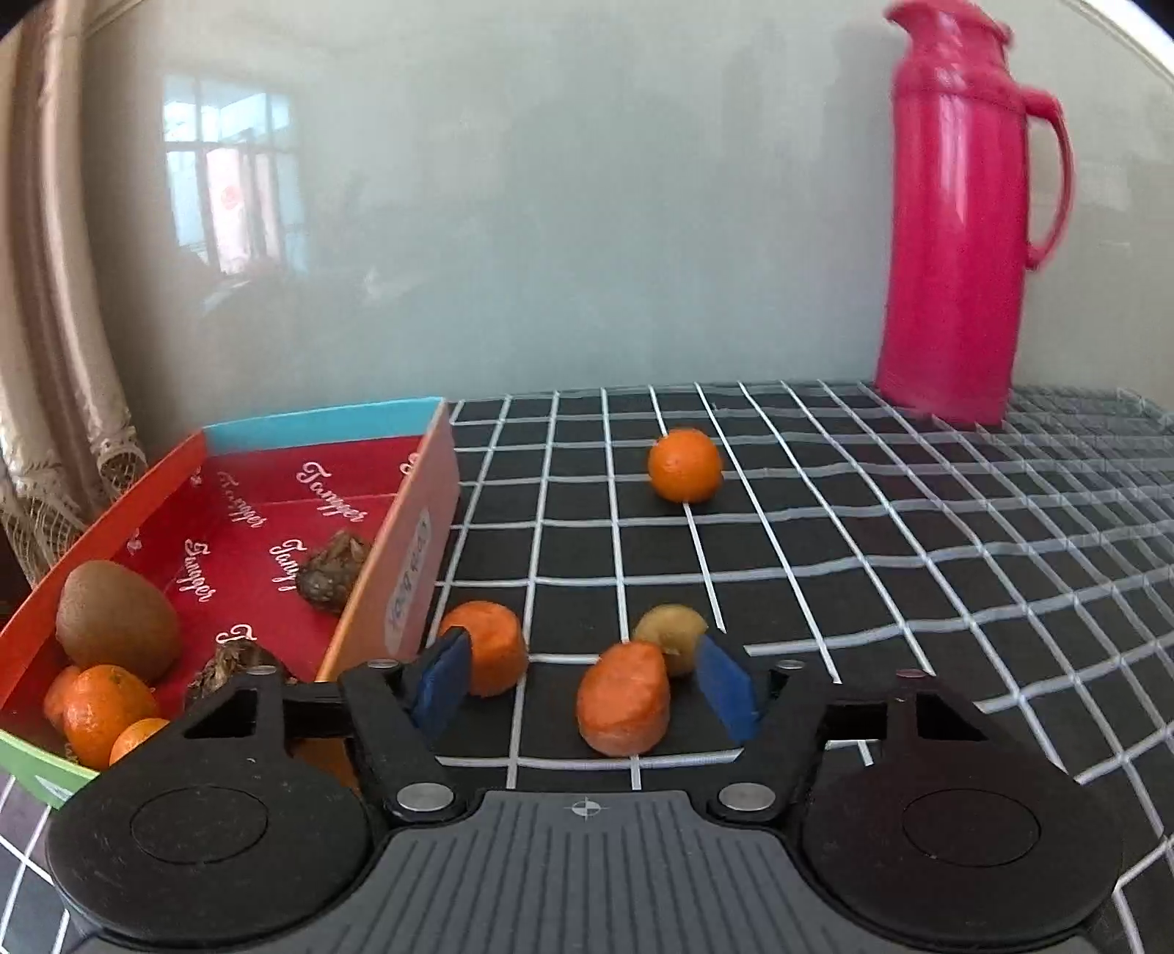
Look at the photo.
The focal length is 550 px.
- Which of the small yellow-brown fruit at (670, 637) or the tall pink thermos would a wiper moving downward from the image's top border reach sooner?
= the tall pink thermos
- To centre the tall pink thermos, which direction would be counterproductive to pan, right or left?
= left
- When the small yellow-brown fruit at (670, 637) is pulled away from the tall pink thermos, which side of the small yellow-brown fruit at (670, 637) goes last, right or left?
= right
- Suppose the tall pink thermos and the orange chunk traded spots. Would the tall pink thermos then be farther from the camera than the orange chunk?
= no
